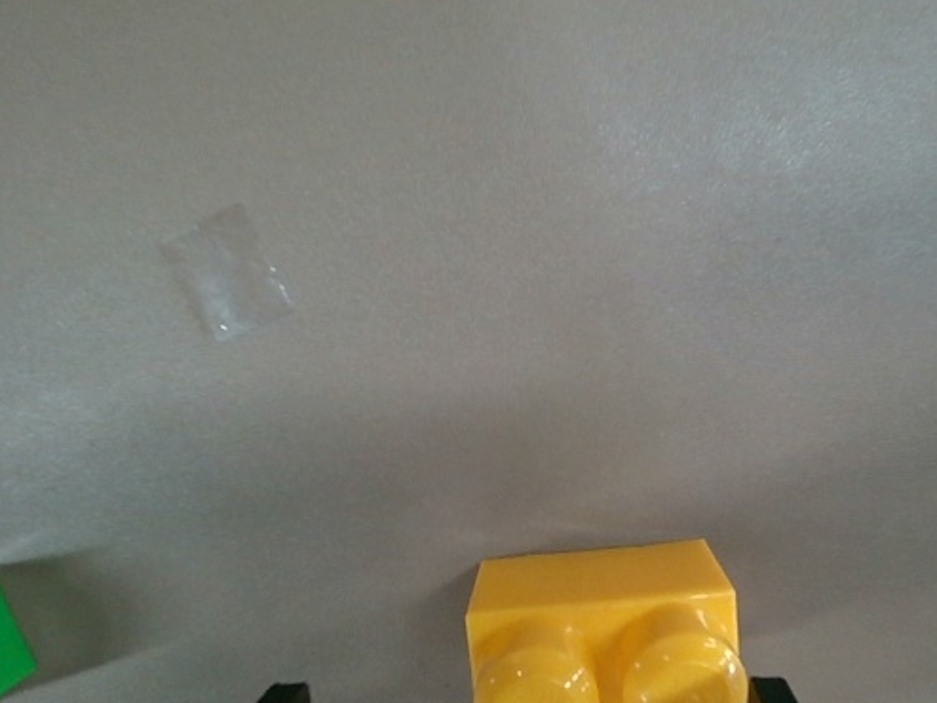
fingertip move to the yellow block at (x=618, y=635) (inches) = 0.8 to the right, 0.4 up, 0.2 forward
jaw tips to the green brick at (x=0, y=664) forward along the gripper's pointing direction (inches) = 0.9
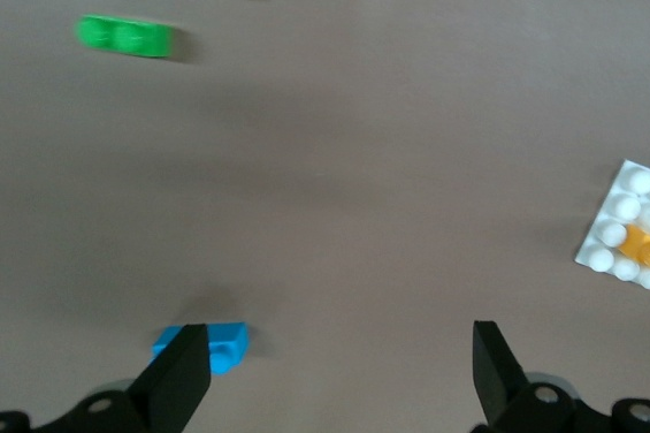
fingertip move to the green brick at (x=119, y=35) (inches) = 8.7 to the left, 6.1 up, 9.9 forward
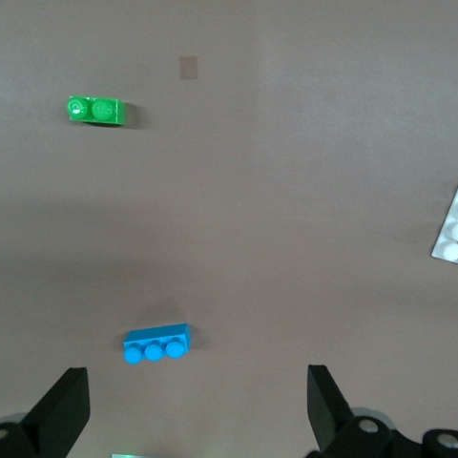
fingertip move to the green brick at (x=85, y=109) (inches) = 6.5 to the left, 7.5 up, 12.5 forward
